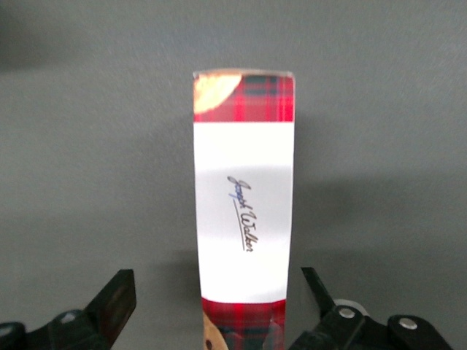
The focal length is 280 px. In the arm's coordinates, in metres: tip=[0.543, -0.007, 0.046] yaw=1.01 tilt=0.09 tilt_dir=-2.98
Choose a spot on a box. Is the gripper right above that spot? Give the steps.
Box: at (244, 203)
Going straight down, the gripper lands at: (214, 269)
Error right in the image ~ 0.018 m
Error up in the image ~ 0.046 m
Image right, in the arm's axes = (cos(yaw), sin(yaw)) = (cos(1.01), sin(1.01)) = (0.532, 0.847)
Image up, in the arm's axes = (-sin(yaw), cos(yaw)) = (-0.847, 0.532)
Move = error right * image right + error up * image up = 0.018 * (0.532, 0.847) + 0.046 * (-0.847, 0.532) = (-0.029, 0.040) m
Target = tip + move = (0.543, -0.007) + (-0.029, 0.040) = (0.514, 0.033) m
Distance to move = sqrt((-0.029)**2 + 0.040**2) = 0.049 m
Lined up (within 0.02 m)? 0.049 >= 0.02, so no
